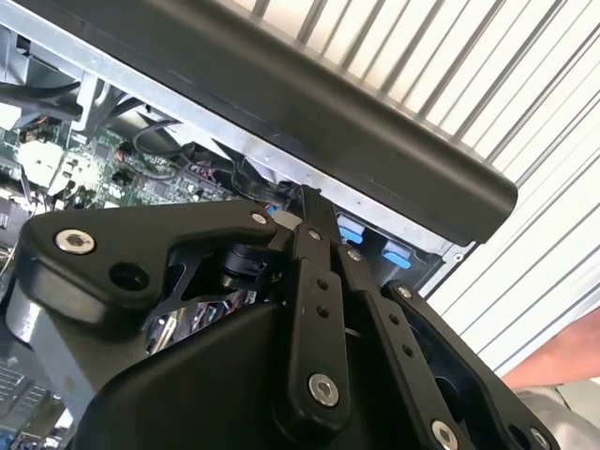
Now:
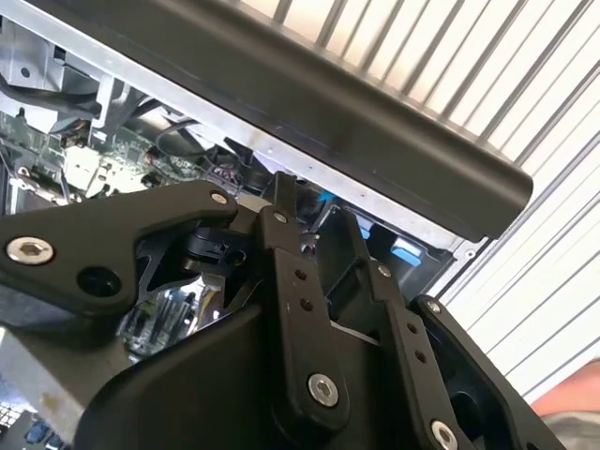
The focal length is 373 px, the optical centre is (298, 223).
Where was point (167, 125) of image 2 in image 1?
[141, 121]
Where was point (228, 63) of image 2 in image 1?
[225, 68]
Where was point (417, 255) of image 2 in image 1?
[406, 258]
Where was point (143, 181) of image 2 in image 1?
[114, 178]
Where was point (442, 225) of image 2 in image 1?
[433, 231]
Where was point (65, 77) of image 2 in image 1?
[29, 69]
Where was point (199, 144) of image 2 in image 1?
[174, 141]
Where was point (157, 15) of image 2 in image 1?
[148, 15]
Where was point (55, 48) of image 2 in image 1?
[18, 37]
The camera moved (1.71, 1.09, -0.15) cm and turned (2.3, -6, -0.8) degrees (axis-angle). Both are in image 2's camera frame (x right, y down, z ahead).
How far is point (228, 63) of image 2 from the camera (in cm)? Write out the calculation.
Match in image 1: (225, 68)
Lens distortion: small
With the camera's turn undone = (225, 68) rotated by (-2.3, 6, 0.8) degrees = (268, 87)
Shift in x = 268 - 228 = 40 px
Pixels from centre = 268 - 298 = -30 px
Depth = (focal length * move right - pixels from centre * move ahead) / shift = (373 * 1.71 - (-30) * (-0.15)) / 40 = (637.83 - 4.5) / 40 = 633.33 / 40 = 15.8 cm
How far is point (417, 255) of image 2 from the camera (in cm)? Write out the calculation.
Match in image 1: (406, 258)
Lens distortion: small
With the camera's turn undone = (406, 258) rotated by (-2.3, 6, 0.8) degrees = (450, 277)
Shift in x = 450 - 417 = 33 px
Pixels from centre = 450 - 298 = 152 px
Depth = (focal length * move right - pixels from centre * move ahead) / shift = (373 * 1.71 - 152 * (-0.15)) / 33 = (637.83 - (-22.8)) / 33 = 660.63 / 33 = 20.0 cm
